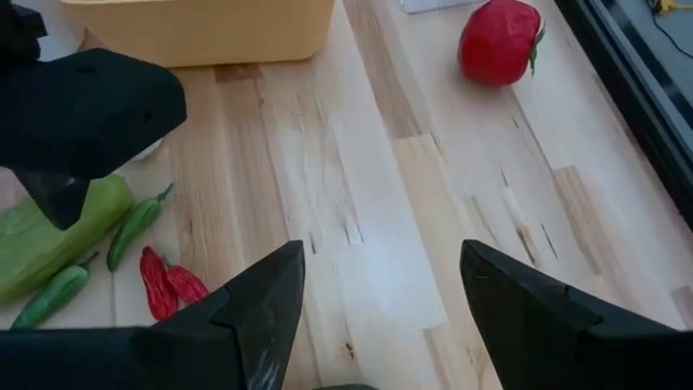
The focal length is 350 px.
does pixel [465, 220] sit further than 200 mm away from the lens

yep

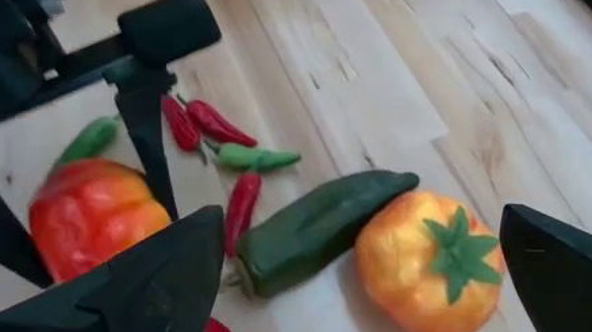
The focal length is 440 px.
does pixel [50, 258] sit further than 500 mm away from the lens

nope

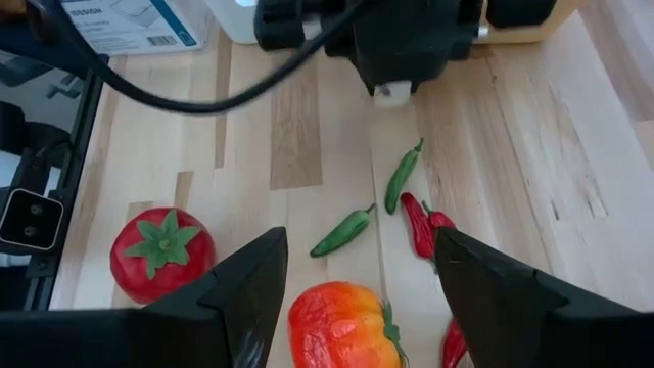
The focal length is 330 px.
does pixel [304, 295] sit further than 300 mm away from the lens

nope

